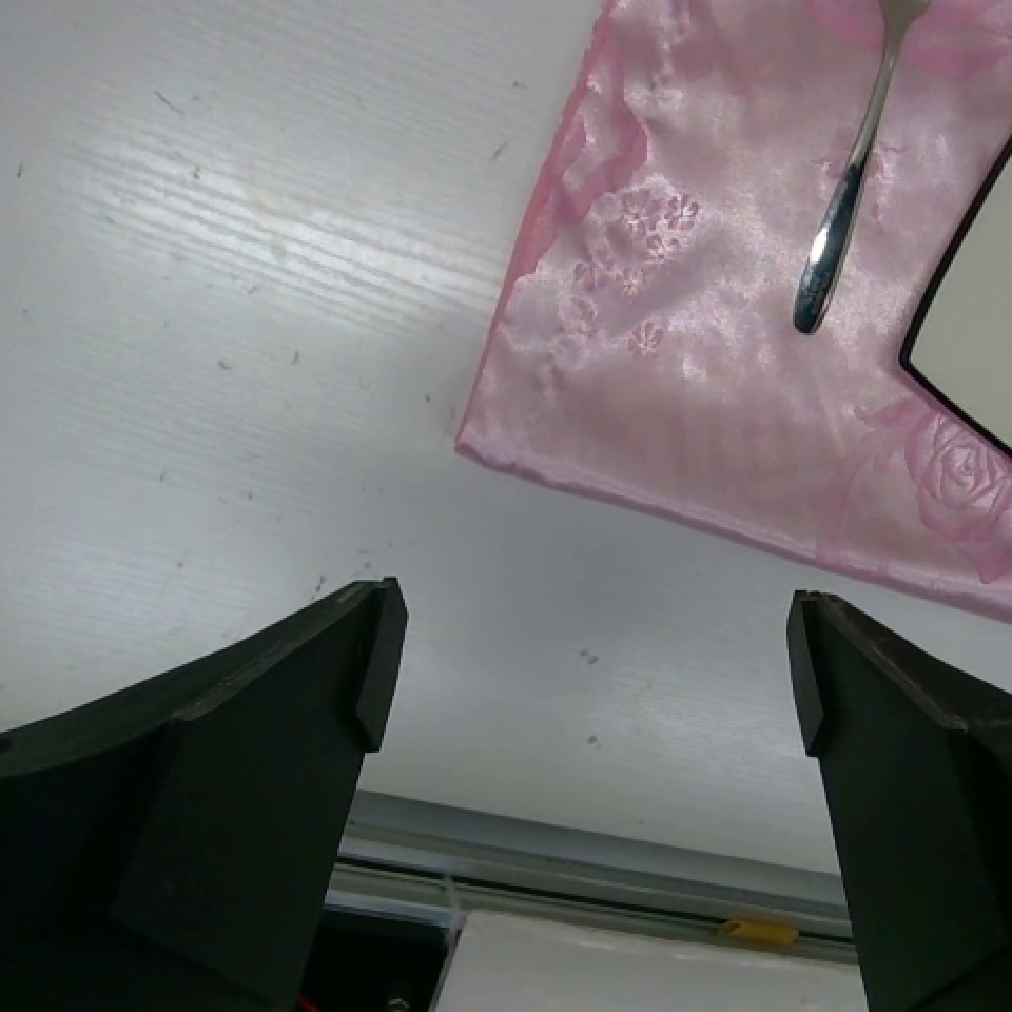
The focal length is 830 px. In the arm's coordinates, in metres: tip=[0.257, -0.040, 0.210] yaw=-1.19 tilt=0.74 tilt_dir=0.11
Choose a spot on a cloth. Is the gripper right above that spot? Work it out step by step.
Cloth: pixel (667, 359)
Going straight down, the gripper lands at: (498, 472)
Gap right in the picture: about 0.070 m
Gap up in the picture: about 0.045 m
Picture right, in the arm's axes = (cos(yaw), sin(yaw)) = (cos(-1.19), sin(-1.19)) = (0.372, -0.928)
Picture up, in the arm's axes = (-sin(yaw), cos(yaw)) = (0.928, 0.372)
Move = gap right * picture right + gap up * picture up = 0.070 * (0.372, -0.928) + 0.045 * (0.928, 0.372) = (0.068, -0.048) m
Target = tip + move = (0.257, -0.040) + (0.068, -0.048) = (0.325, -0.088) m
Length of the move = sqrt(0.068^2 + (-0.048)^2) = 0.083 m
Lined up (within 0.02 m)? 0.083 >= 0.02, so no
